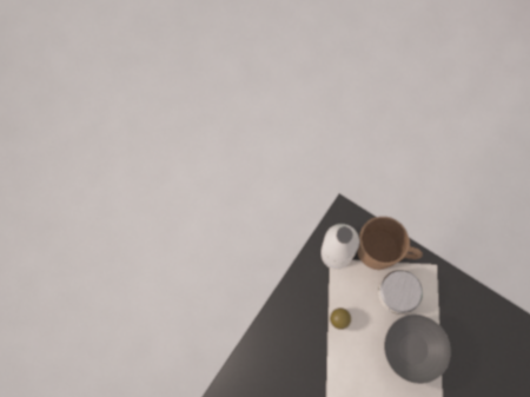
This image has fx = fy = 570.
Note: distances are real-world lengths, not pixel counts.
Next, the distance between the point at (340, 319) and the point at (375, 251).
about 0.165 m
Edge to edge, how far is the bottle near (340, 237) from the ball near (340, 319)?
about 0.079 m
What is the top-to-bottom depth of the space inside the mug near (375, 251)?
about 0.083 m
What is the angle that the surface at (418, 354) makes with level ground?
about 0 deg
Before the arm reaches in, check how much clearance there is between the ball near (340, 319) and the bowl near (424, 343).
about 0.070 m
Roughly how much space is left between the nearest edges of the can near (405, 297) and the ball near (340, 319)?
about 0.069 m
